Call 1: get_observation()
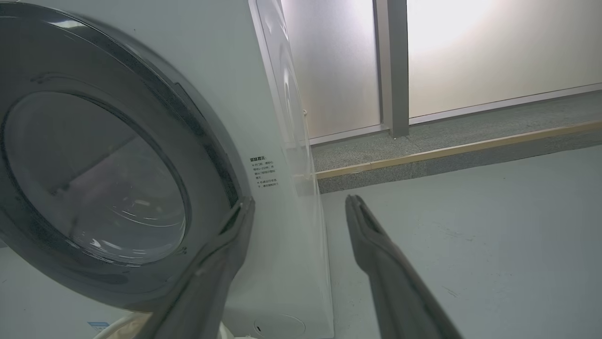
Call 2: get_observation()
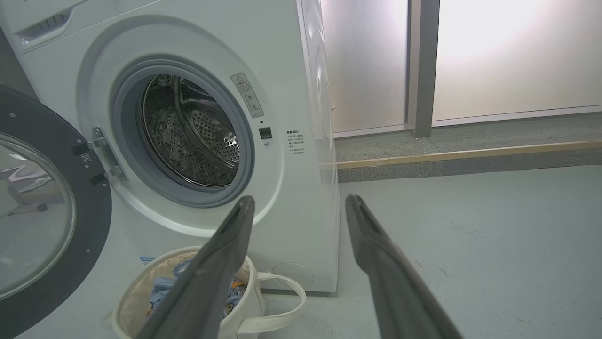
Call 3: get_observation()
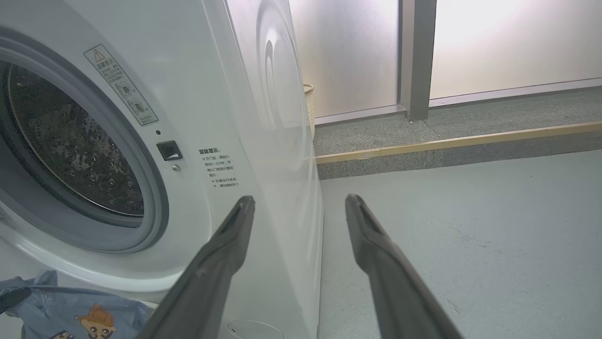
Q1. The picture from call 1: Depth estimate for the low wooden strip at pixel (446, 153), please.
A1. The camera's distance to the low wooden strip at pixel (446, 153) comes out to 101.8 cm.

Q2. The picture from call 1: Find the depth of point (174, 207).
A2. Point (174, 207) sits 40.5 cm from the camera.

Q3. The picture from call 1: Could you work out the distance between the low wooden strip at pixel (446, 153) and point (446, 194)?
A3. Measured in 3D, the distance from the low wooden strip at pixel (446, 153) to point (446, 194) is 20.4 cm.

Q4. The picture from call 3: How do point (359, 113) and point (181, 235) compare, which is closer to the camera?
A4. Comparing point (359, 113) with point (181, 235), the nearer to the camera is point (181, 235).

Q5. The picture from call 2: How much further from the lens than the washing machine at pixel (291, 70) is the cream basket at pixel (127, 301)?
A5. How much farther the cream basket at pixel (127, 301) is than the washing machine at pixel (291, 70) from the camera: 10.8 cm.

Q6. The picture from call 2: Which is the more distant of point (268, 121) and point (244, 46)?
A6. Between point (244, 46) and point (268, 121), the one that lies farther from the camera is point (268, 121).

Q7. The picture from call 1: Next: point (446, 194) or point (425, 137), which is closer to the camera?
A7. Weighing point (446, 194) against point (425, 137) for camera distance, the nearer is point (446, 194).

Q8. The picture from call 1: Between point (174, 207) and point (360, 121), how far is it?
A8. Going straight from point (360, 121) to point (174, 207) covers 112.2 cm.

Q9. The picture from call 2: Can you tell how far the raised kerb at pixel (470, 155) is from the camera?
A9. The raised kerb at pixel (470, 155) has a depth from the camera of 105.2 cm.

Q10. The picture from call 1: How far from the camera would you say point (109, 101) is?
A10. Seen from the camera, point (109, 101) lies at a depth of 27.5 cm.

